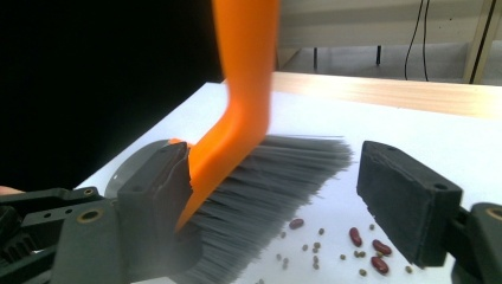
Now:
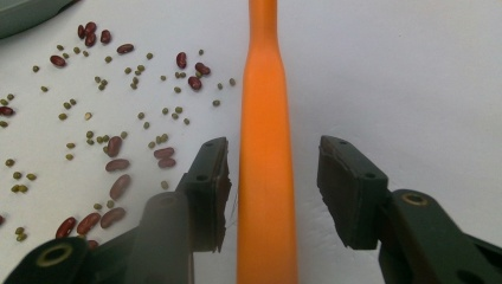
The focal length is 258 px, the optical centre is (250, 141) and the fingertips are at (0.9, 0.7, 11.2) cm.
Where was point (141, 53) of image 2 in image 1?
[312, 228]
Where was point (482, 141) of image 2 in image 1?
out of view
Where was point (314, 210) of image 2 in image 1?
out of view
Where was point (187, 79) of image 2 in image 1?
[369, 260]
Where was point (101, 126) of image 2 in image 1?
out of view
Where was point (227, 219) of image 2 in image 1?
out of view
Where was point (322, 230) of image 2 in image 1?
out of view
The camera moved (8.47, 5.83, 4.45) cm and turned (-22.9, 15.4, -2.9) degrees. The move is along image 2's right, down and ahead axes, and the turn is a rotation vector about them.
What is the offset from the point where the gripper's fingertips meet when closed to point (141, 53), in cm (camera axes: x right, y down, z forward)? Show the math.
Same point in image 1: (312, 228)
Lens distortion: small
Corrected for the turn = (312, 228) rotated by (22.9, -15.4, 2.9) degrees = (238, 121)
Disparity in x = 238 - 141 = 97 px
Pixels from centre = 238 - 250 = -12 px
Depth = (focal length · move right - pixels from centre · move ahead) / disparity = (258 · 8.47 - (-12) · 4.45) / 97 = (2185.26 - (-53.4)) / 97 = 2238.66 / 97 = 23.1 cm
Right of the camera = (x - centre x) · depth / focal length = (141 - 250) · 23.1 / 258 = -9.8 cm
Down from the camera = (y - centre y) · depth / focal length = (53 - 141) · 23.1 / 258 = -7.9 cm
Offset = (right, down, depth) - fingertips = (-9.8, -7.9, 23.1) - (0.9, 0.7, 11.2) = (-10.7, -8.6, 11.9) cm
Between the fingers? no
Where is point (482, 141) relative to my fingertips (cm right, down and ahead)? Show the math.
Same point in image 1: out of view, so can't triangulate
Estimated depth ≈ 17.7 cm
Right of the camera ≈ 16.1 cm
Down from the camera ≈ 0.0 cm
Offset = (right, down, depth) - fingertips = (16.1, 0.0, 17.7) - (0.9, 0.7, 11.2) = (15.2, -0.7, 6.5) cm
Between the fingers? no
